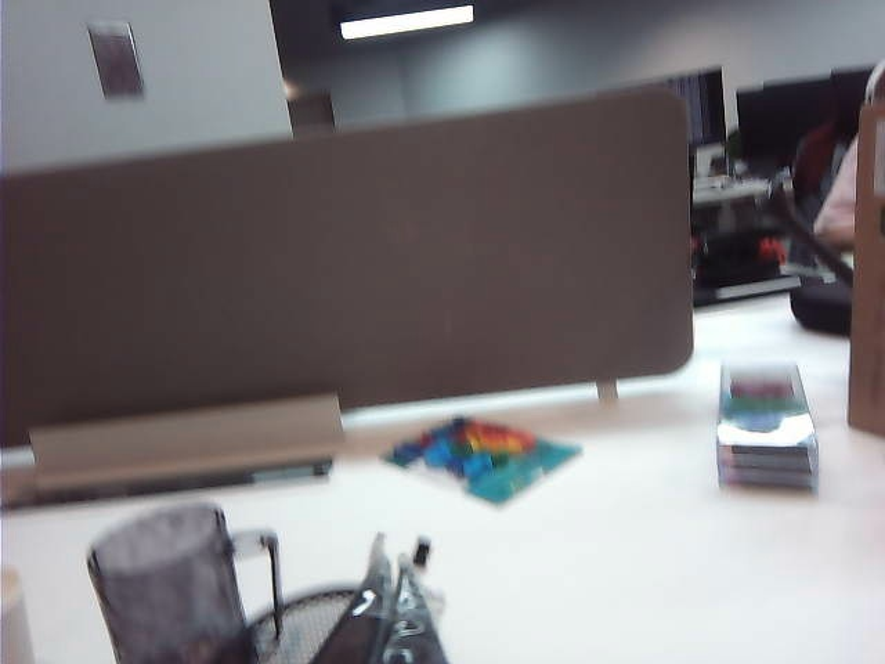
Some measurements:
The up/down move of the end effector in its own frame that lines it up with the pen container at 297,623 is 29 centimeters down.
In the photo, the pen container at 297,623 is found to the left of the gripper.
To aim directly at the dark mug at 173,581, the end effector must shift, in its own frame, down.
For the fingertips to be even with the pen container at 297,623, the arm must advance 18 centimeters.
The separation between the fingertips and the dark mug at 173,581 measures 31 centimeters.
